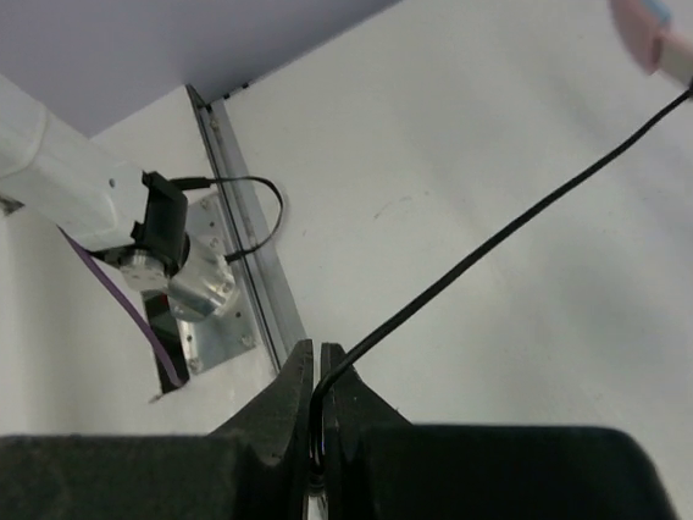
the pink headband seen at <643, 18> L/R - Right
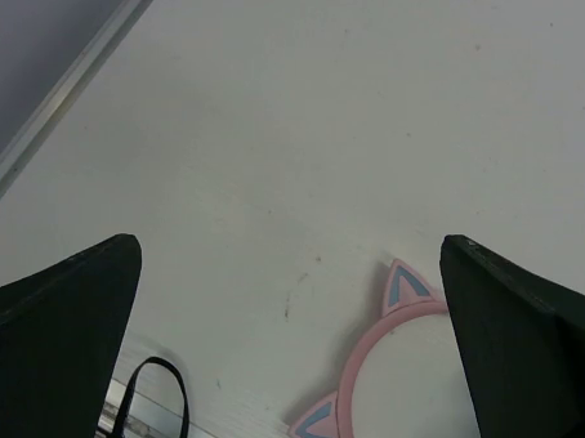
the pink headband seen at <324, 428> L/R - Right
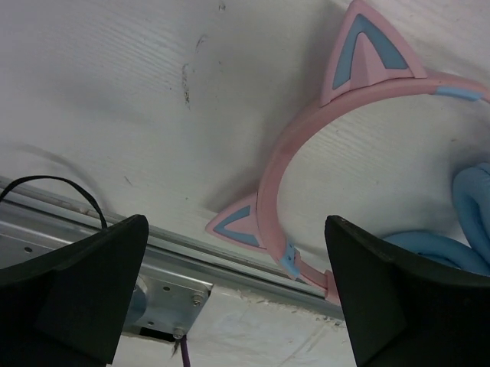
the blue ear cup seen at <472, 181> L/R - Right
